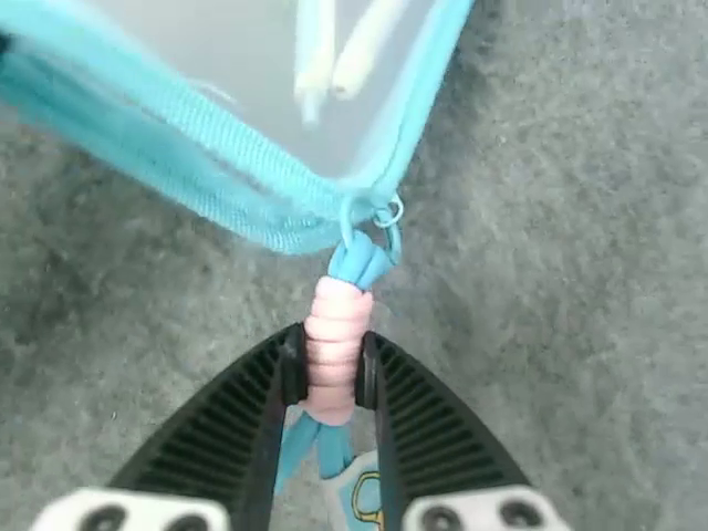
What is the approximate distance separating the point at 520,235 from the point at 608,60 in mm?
95

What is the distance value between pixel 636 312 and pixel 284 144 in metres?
0.182

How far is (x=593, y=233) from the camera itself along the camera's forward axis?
0.237 metres

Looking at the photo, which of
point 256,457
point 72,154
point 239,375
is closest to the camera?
point 256,457

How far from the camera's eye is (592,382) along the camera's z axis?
235 mm

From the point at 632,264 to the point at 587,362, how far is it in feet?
0.169

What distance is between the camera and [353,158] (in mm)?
204

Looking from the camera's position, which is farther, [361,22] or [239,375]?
[361,22]

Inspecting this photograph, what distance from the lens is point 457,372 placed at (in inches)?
8.88

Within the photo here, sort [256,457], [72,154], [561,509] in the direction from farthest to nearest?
[561,509]
[72,154]
[256,457]

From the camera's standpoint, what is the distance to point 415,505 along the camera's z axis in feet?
0.259

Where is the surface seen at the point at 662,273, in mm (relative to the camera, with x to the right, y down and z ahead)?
(144, 4, 242)

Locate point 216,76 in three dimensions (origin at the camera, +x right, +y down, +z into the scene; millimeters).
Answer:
(-62, -80, 211)

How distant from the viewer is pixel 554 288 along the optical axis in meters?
0.233

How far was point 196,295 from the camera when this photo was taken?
209 mm

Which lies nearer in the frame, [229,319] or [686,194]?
[229,319]

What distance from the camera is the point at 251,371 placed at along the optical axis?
11.4cm

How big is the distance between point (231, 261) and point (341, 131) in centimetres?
7.1

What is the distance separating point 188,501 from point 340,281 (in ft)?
0.242

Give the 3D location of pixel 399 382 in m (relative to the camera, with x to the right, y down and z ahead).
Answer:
(0.008, 0.027, 0.115)

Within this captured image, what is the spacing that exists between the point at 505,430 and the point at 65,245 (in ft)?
0.670

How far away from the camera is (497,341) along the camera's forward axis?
229 millimetres
